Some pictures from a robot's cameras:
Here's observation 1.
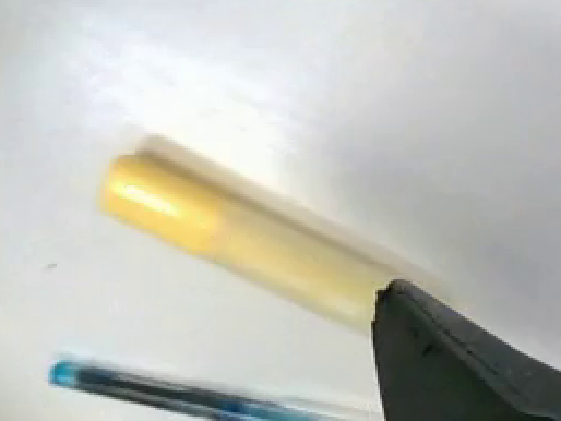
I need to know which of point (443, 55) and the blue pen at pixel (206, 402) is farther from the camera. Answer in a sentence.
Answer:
Of point (443, 55) and the blue pen at pixel (206, 402), the one sitting further away is the blue pen at pixel (206, 402).
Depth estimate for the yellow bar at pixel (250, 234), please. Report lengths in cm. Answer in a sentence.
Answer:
The yellow bar at pixel (250, 234) appears at a camera distance of 28.7 cm.
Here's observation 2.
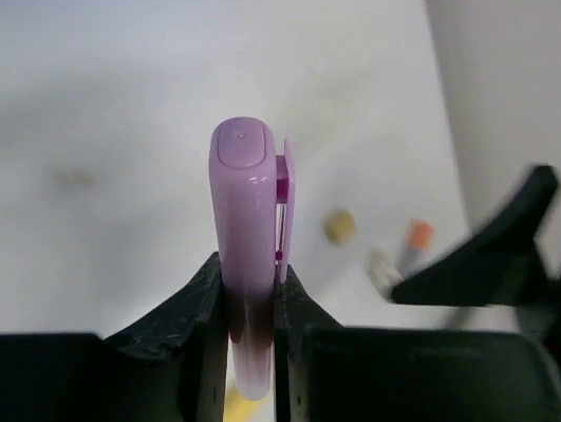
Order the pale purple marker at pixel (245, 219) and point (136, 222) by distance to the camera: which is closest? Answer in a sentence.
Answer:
Of point (136, 222) and the pale purple marker at pixel (245, 219), the one nearer the lens is the pale purple marker at pixel (245, 219).
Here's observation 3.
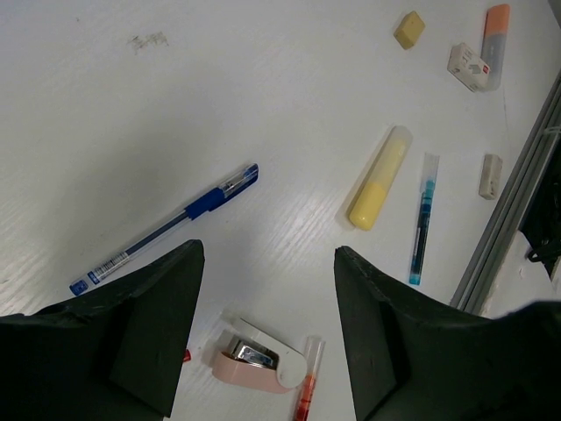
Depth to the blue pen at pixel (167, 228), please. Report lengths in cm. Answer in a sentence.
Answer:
The camera sees the blue pen at pixel (167, 228) at a depth of 23.5 cm.
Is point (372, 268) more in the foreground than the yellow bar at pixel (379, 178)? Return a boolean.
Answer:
True
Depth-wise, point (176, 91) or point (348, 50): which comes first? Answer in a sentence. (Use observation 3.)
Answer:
Of point (176, 91) and point (348, 50), the shallower in depth is point (176, 91).
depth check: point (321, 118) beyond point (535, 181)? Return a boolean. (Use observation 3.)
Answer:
False
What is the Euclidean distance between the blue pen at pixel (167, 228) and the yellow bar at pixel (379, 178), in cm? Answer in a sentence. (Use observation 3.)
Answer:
The real-world distance between the blue pen at pixel (167, 228) and the yellow bar at pixel (379, 178) is approximately 19.3 cm.
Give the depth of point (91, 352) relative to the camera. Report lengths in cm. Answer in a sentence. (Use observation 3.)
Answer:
Seen from the camera, point (91, 352) lies at a depth of 6.3 cm.
